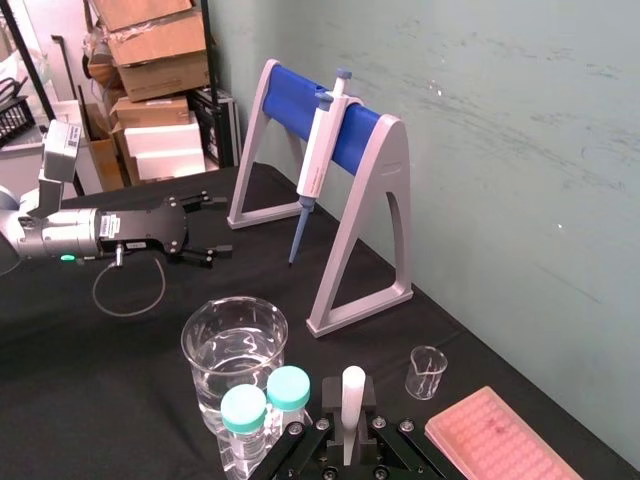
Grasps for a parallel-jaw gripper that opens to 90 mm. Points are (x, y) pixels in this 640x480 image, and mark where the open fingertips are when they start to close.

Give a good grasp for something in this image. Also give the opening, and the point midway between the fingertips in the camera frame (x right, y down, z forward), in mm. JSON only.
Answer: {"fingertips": [[397, 366], [449, 387]], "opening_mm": 60, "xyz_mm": [111, 146, 440]}

